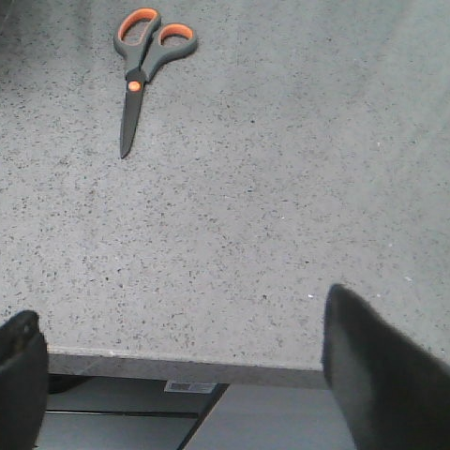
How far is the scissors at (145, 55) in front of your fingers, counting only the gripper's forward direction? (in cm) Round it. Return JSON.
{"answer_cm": 36}
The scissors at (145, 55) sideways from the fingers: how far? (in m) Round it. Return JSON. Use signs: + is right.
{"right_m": -0.04}
